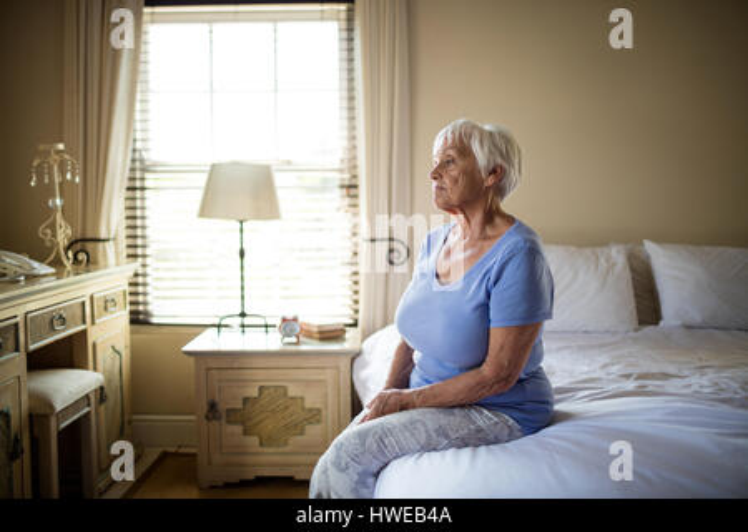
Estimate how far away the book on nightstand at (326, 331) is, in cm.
255.3
